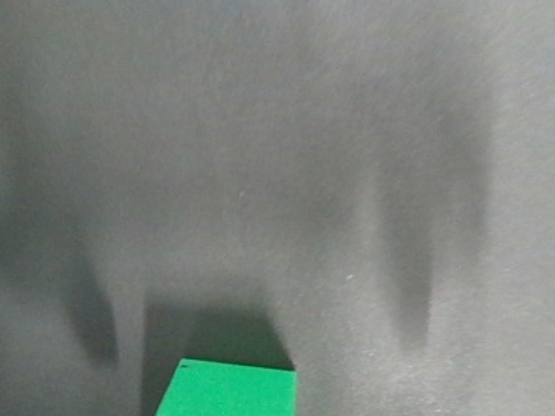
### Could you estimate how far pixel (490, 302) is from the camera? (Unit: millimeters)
Approximately 168 millimeters.

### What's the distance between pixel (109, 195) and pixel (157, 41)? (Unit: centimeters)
approx 4.3 centimeters

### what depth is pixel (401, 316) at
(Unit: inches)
About 6.7 inches.

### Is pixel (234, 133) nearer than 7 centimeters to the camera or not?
No

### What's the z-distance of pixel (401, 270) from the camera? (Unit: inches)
Its depth is about 6.6 inches.

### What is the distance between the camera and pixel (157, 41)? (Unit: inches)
Approximately 6.1 inches.

